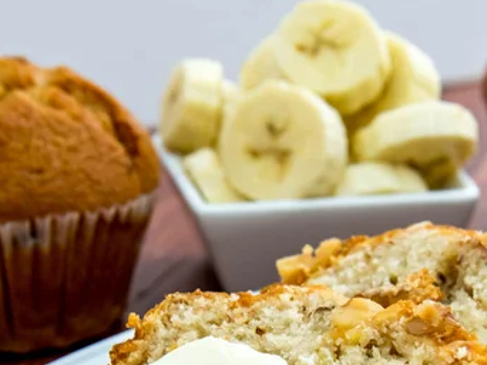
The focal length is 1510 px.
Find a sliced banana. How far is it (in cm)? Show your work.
Location: (282, 143)
Endpoints: (222, 130), (345, 157)
Size in the image = √((345 − 222)² + (157 − 130)²) = 126 px
Physical size ≈ 3.7 cm
Depth = focal length × physical size / size in the image = 1510 × 3.7 / 126 = 44.3 cm
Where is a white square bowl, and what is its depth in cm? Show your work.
Location: (306, 221)
Endpoints: (201, 230), (474, 204)
Size in the image = √((474 − 201)² + (230 − 204)²) = 274 px
Physical size ≈ 7.9 cm
Depth = focal length × physical size / size in the image = 1510 × 7.9 / 274 = 43.5 cm
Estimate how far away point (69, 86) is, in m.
0.41
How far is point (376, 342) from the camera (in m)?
0.30
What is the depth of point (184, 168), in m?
0.46
